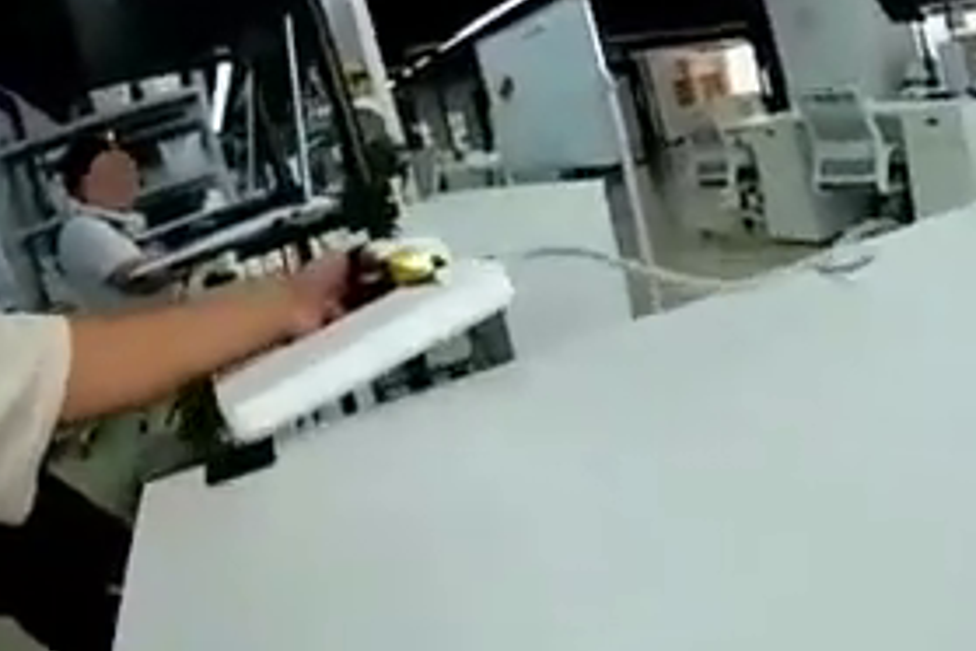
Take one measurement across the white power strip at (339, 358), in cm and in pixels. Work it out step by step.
True size ~ 23.2 cm
Endpoints: (226, 415), (505, 276)
Size in pixels = sqrt((505 - 226)**2 + (415 - 276)**2) = 312 px
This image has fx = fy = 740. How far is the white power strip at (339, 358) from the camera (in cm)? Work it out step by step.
Depth = focal length * true size / size in pixels = 740 * 23.2 / 312 = 55.0 cm
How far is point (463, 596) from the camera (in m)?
0.27
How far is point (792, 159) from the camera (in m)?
3.48
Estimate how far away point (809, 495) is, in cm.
26.3
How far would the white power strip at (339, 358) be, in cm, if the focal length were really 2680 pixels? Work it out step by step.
Depth = focal length * true size / size in pixels = 2680 * 23.2 / 312 = 199.3 cm
